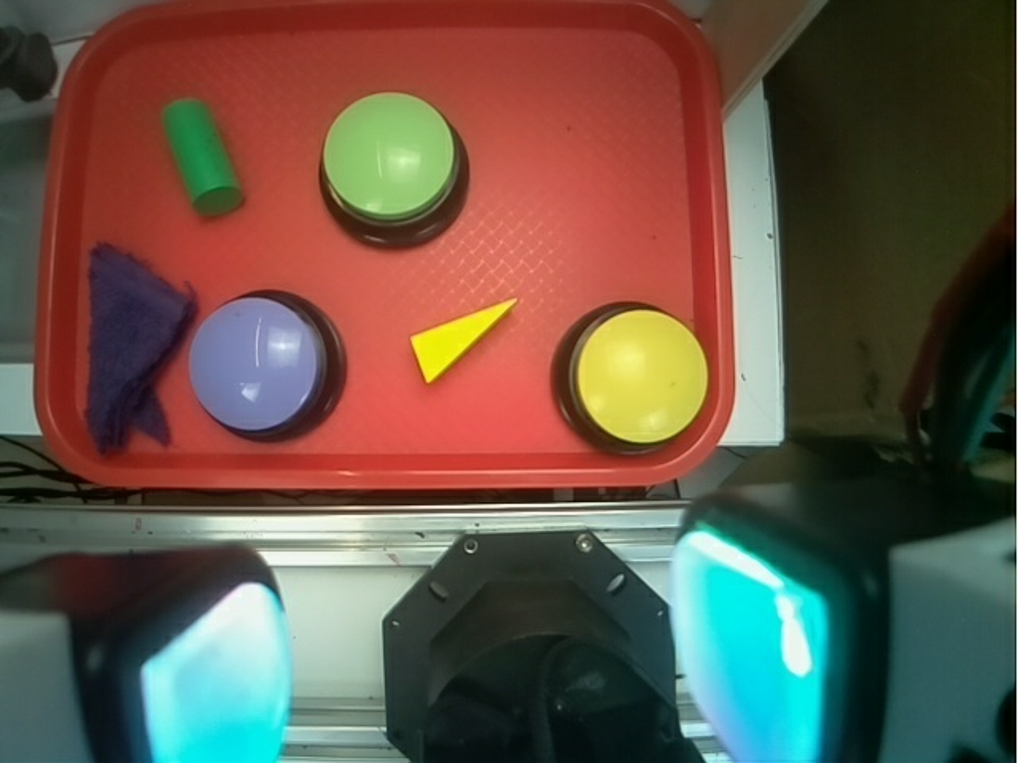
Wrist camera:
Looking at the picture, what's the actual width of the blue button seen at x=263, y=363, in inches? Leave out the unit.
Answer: 2.7
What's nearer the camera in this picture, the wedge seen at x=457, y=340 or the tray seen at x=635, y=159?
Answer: wedge
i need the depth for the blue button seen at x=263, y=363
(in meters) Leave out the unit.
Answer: 0.256
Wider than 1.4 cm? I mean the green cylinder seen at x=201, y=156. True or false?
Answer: True.
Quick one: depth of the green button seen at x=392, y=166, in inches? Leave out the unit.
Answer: 10.3
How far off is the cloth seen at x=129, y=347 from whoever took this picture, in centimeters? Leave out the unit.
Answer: 28.2
